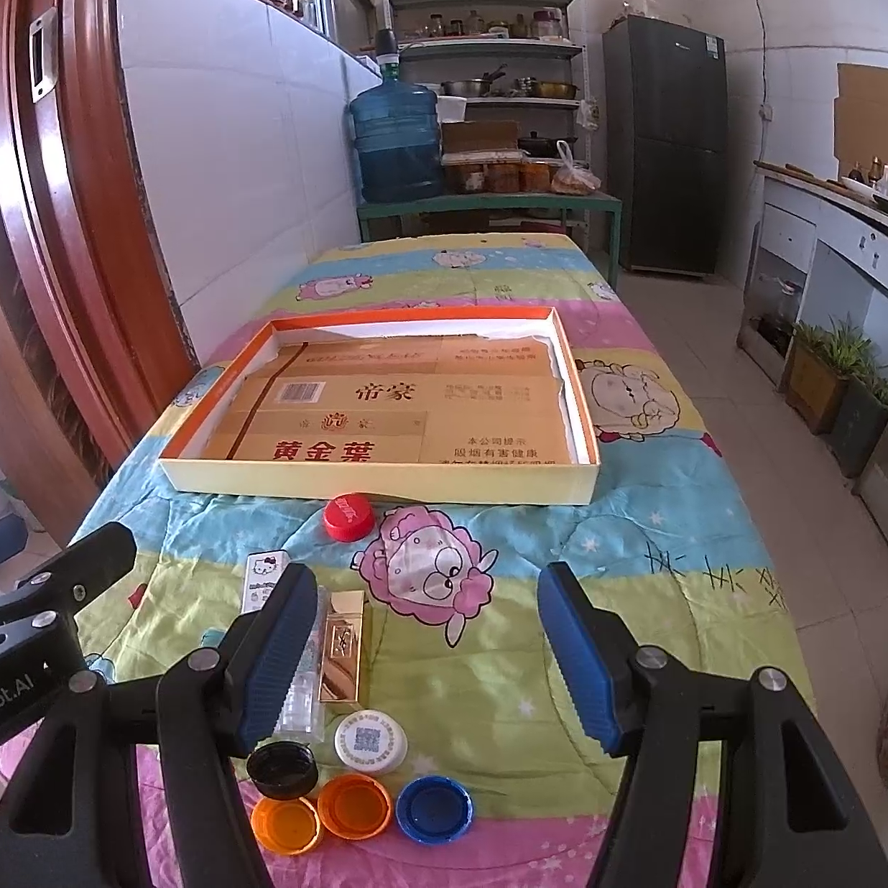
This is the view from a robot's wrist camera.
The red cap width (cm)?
about 3.2 centimeters
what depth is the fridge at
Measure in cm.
about 156.5 centimeters
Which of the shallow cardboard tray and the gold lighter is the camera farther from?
the shallow cardboard tray
